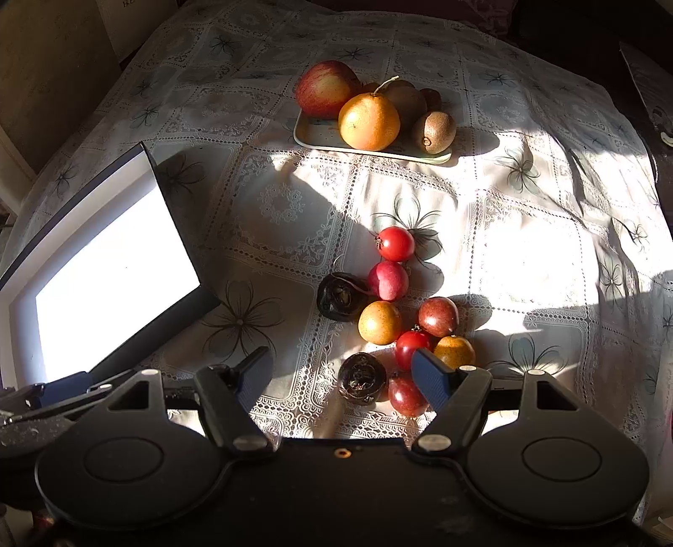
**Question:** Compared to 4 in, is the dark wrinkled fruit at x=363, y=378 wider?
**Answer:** no

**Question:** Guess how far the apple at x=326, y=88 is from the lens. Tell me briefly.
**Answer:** Roughly 11.7 in from the viewpoint.

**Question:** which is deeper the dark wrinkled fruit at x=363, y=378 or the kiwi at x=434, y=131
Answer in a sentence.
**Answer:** The kiwi is deeper.

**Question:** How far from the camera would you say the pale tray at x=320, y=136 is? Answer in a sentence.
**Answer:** The pale tray at x=320, y=136 sits about 13.4 in away.

